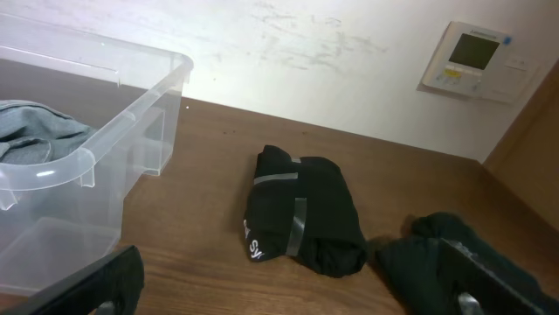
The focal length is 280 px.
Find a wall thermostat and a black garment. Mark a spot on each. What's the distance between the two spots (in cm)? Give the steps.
Wall thermostat: pixel (468, 57), depth ≈ 55.1 cm
Black garment: pixel (333, 249), depth ≈ 28.6 cm
Gap across the image ≈ 43.0 cm
Depth gap = 55.1 - 28.6 = 26.5 cm
Straight-line distance = sqrt(gap across the image^2 + depth gap^2) = sqrt(43.0^2 + 26.5^2) = 50.5 cm
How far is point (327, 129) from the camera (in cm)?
63.4
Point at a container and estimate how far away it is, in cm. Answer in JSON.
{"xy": [107, 80], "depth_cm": 38.3}
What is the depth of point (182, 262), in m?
0.271
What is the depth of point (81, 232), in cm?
20.1
